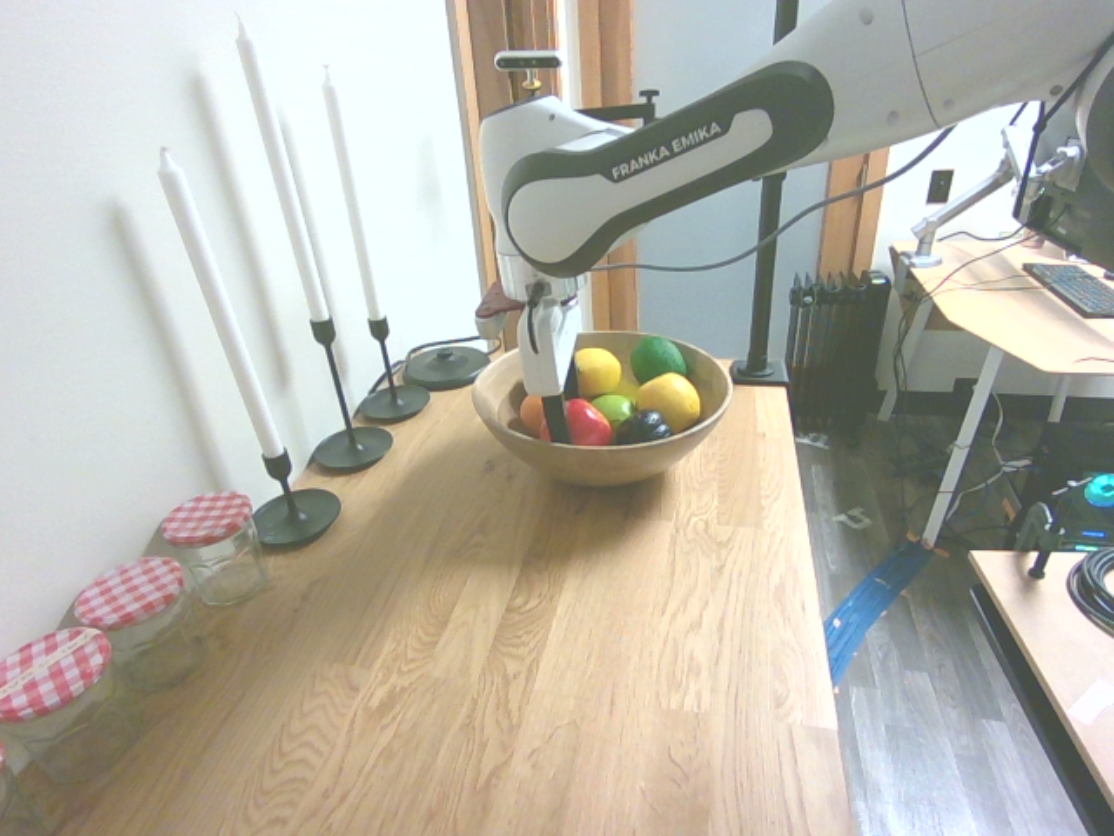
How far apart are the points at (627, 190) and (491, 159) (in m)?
0.179
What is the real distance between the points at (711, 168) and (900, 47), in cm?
12.8
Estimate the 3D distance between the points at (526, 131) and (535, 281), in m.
0.133
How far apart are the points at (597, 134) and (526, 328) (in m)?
0.176
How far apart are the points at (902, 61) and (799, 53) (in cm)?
6.1
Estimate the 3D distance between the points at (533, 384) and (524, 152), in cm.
20.7
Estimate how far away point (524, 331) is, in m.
0.635
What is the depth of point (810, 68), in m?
0.428
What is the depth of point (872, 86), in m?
0.431
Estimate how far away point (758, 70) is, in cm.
44.5
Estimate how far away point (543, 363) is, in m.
0.640
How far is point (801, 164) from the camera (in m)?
0.469
